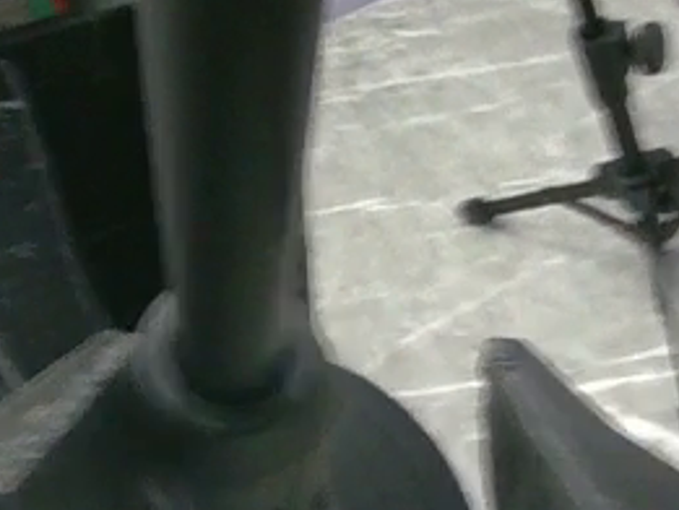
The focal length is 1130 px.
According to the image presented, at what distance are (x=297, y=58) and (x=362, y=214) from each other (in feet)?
1.97

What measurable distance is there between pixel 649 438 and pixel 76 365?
42.9cm

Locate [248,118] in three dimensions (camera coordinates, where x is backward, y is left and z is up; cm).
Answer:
(-7.8, 0.6, 0.9)

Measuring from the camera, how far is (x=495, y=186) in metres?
0.65

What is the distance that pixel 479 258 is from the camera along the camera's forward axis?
24.32 inches

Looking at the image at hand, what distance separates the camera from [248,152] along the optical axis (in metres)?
0.08

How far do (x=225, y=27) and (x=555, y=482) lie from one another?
0.05 m

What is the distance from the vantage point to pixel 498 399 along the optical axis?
0.401 ft

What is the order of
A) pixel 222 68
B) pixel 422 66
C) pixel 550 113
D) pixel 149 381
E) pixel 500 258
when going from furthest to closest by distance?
pixel 422 66 > pixel 550 113 > pixel 500 258 > pixel 149 381 > pixel 222 68

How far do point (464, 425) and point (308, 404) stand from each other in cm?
44.4

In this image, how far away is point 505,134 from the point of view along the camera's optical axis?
2.197 feet

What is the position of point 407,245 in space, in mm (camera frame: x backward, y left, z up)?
(-644, -39, 6)

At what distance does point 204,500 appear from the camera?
0.429 ft

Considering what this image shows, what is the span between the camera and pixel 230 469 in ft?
0.41

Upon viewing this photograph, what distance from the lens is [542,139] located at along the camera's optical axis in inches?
25.76

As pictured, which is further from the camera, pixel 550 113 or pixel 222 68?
pixel 550 113

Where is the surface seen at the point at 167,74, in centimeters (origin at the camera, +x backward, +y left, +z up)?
(-7.5, 1.1, 1.2)

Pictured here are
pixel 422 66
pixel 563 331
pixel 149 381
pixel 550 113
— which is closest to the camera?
pixel 149 381

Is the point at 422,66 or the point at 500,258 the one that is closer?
the point at 500,258

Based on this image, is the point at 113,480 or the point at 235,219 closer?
the point at 235,219

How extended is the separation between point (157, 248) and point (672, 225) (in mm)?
415

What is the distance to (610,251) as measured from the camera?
587 mm

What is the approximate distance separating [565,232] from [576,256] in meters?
0.02
